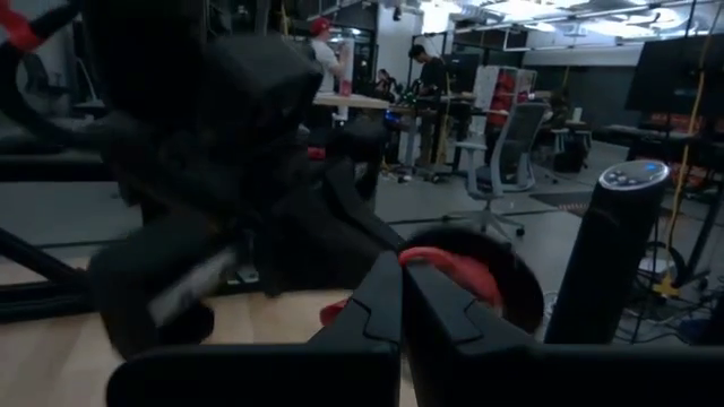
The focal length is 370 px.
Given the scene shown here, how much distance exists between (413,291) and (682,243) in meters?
2.958

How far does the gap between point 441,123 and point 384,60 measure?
1.550 m

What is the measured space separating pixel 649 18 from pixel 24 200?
676.1 cm

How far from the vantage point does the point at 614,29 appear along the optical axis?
469.7 cm

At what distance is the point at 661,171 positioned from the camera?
2.530 ft

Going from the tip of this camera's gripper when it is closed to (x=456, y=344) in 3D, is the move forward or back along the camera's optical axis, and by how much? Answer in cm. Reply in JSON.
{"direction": "back", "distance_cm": 5.2}

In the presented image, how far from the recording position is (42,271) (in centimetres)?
48.3

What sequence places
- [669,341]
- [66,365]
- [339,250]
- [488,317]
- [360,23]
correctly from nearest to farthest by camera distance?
[488,317]
[339,250]
[66,365]
[669,341]
[360,23]

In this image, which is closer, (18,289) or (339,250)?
(339,250)

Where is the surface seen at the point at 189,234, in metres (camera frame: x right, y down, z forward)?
(-0.065, 0.011, 0.136)

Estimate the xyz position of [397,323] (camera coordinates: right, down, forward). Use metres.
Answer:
(0.006, 0.021, 0.064)

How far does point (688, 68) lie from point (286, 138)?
8.336ft

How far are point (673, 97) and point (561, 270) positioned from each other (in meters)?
1.213

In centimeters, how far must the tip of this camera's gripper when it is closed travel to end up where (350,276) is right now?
7.0

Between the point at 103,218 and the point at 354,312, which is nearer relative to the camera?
the point at 354,312

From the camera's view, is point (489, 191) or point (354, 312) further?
point (489, 191)

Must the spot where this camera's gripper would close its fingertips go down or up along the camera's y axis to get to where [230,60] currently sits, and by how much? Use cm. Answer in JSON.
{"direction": "up", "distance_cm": 8.2}

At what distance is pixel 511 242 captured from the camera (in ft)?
9.414

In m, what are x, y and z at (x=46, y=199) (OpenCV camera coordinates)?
(-2.466, -0.044, 2.813)

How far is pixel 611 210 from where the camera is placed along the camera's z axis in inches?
31.07

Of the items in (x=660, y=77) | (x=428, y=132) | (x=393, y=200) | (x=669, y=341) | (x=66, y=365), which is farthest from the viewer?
(x=428, y=132)

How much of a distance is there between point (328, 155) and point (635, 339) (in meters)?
2.167

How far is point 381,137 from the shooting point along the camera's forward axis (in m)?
0.242

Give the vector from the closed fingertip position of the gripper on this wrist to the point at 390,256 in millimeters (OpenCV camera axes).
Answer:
(-4, -5, -10)

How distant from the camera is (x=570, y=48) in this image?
4.948 meters

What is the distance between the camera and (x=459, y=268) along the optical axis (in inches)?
5.54

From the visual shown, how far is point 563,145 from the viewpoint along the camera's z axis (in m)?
4.691
